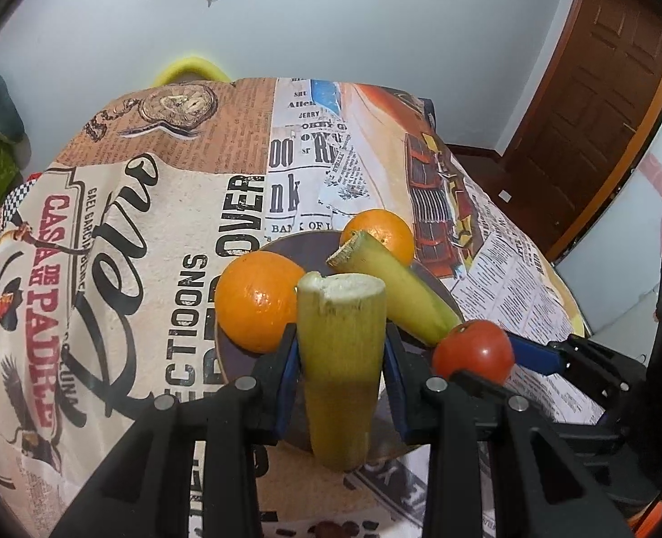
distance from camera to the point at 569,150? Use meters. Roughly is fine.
1.19
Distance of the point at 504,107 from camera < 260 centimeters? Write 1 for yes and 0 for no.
1
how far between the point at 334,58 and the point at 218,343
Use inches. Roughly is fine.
50
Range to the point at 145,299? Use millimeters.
189
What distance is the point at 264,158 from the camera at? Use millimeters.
321
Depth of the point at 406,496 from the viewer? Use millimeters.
136
